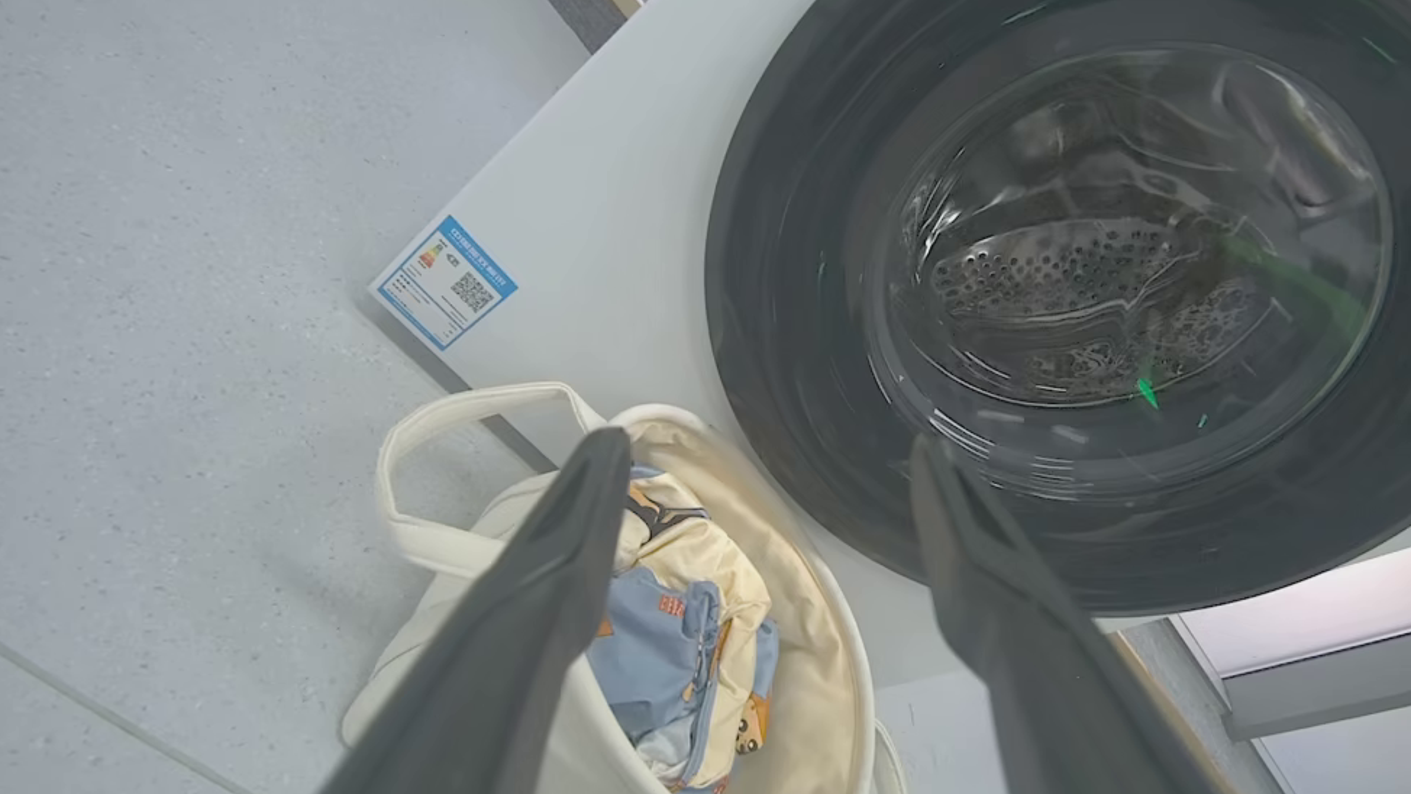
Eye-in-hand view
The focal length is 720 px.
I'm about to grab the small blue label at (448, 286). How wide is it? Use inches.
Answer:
2.7
